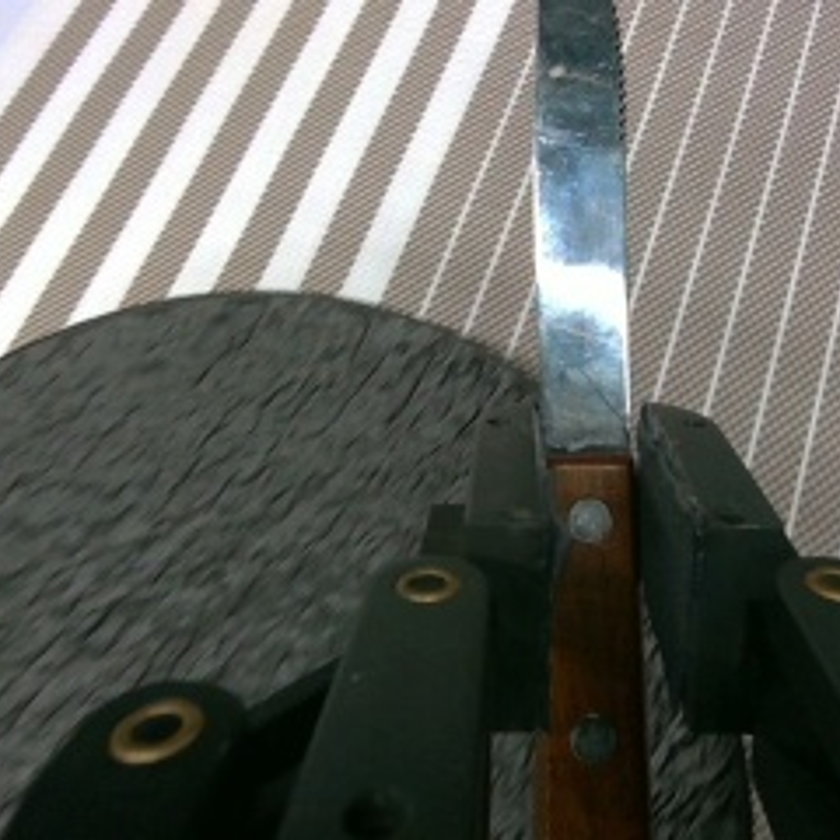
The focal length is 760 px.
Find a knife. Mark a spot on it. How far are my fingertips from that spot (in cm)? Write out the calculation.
Where the fingertips would meet: at (587, 463), depth ~ 11.2 cm
Knife: at (593, 743), depth ~ 8.2 cm
Ahead = object depth - fingertip depth = 8.2 - 11.2 = -3.0 cm
Right of the fingertips ~ -0.2 cm
Down from the fingertips ~ 2.9 cm
Total distance = sqrt(ahead**2 + right**2 + down**2) = sqrt((-3.0)**2 + (-0.2)**2 + 2.9**2) = 4.2 cm
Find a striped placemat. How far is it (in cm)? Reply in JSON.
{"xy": [274, 145], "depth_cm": 21.8}
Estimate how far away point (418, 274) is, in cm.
20.1
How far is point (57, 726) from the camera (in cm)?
15.8
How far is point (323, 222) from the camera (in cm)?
20.9
